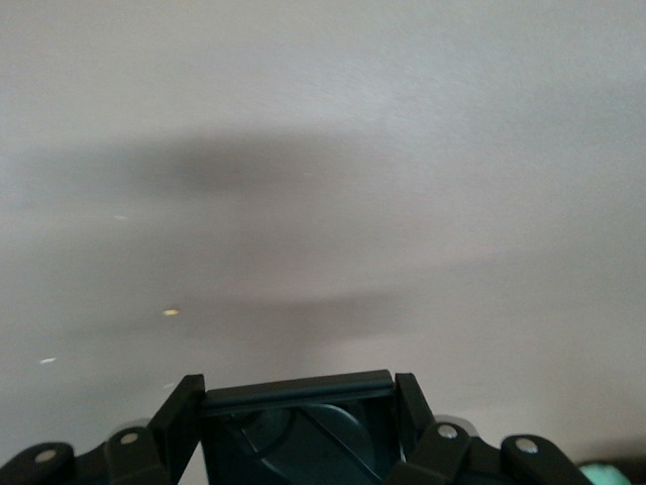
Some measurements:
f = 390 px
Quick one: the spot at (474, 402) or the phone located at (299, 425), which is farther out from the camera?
The spot at (474, 402).
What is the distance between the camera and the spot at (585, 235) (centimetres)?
23.0 cm.
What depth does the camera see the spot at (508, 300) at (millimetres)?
239 mm.
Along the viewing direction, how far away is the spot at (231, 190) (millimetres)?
214 mm.
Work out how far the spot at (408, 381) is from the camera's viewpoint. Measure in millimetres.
142 mm.
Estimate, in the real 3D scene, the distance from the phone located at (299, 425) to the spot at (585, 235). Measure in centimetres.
19.8 cm.
